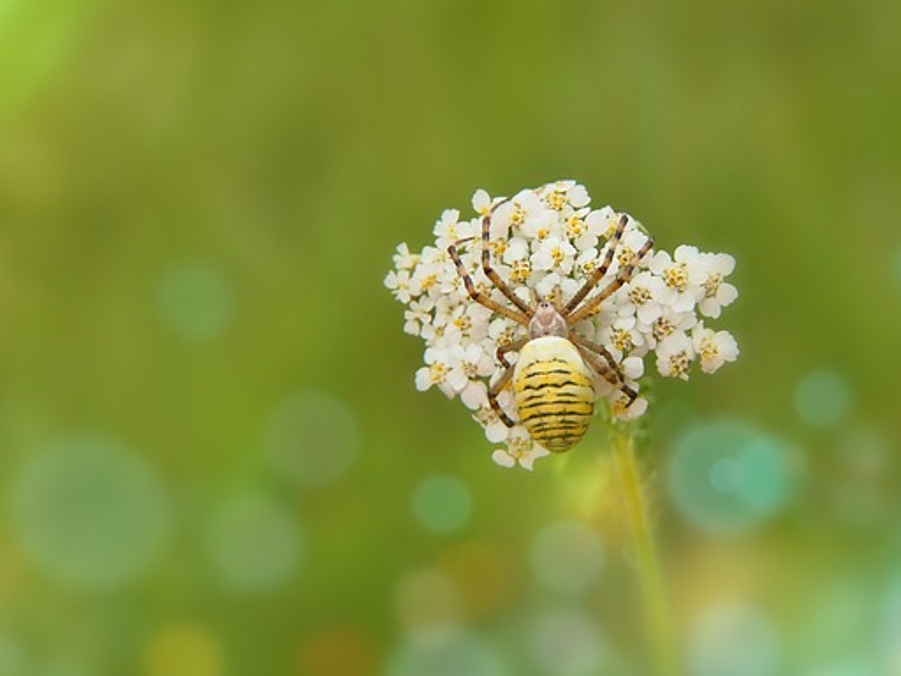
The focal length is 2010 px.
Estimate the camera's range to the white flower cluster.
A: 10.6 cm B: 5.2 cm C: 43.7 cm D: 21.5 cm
D
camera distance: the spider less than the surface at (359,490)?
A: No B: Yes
B
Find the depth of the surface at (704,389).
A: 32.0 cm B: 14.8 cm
A
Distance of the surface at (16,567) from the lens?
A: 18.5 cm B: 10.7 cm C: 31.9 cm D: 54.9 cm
C
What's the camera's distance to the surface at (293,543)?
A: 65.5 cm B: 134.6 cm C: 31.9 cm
C
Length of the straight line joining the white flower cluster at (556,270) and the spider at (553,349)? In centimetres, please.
1.0 cm
